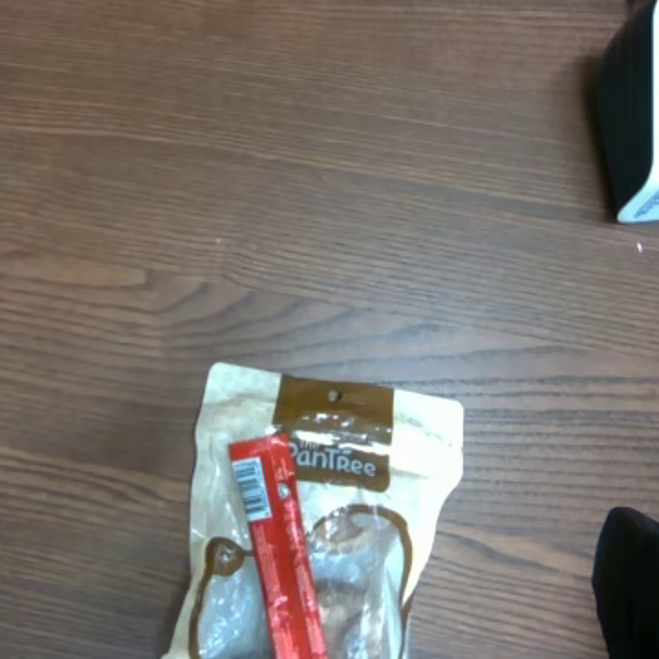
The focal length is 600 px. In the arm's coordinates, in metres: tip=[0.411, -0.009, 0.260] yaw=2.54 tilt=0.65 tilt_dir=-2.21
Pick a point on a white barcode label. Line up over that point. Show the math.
White barcode label: at (246, 467)
Where the gripper would land: (259, 477)
Error right in the picture ≈ -0.007 m
Error up in the picture ≈ 0.005 m
Picture right, in the arm's axes = (cos(yaw), sin(yaw)) = (cos(2.54), sin(2.54)) = (-0.824, 0.566)
Picture up, in the arm's axes = (-sin(yaw), cos(yaw)) = (-0.566, -0.824)
Move = error right × picture right + error up × picture up = -0.007 × (-0.824, 0.566) + 0.005 × (-0.566, -0.824) = (0.003, -0.008) m
New position = tip + move = (0.411, -0.009) + (0.003, -0.008) = (0.414, -0.017) m
Length of the move = √(0.003² + (-0.008)²) = 0.009 m
Lined up already (within 0.02 m)? 0.009 < 0.02, so yes
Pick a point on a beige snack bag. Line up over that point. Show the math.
Beige snack bag: at (376, 436)
Where the gripper would land: (259, 477)
Error right in the picture ≈ 0.068 m
Error up in the picture ≈ 0.023 m
Picture right, in the arm's axes = (cos(yaw), sin(yaw)) = (cos(2.54), sin(2.54)) = (-0.824, 0.566)
Picture up, in the arm's axes = (-sin(yaw), cos(yaw)) = (-0.566, -0.824)
Move = error right × picture right + error up × picture up = 0.068 × (-0.824, 0.566) + 0.023 × (-0.566, -0.824) = (-0.069, 0.020) m
New position = tip + move = (0.411, -0.009) + (-0.069, 0.020) = (0.342, 0.011) m
Length of the move = √((-0.069)² + 0.020²) = 0.072 m
Lined up already (within 0.02 m)? 0.072 ≥ 0.02, so no
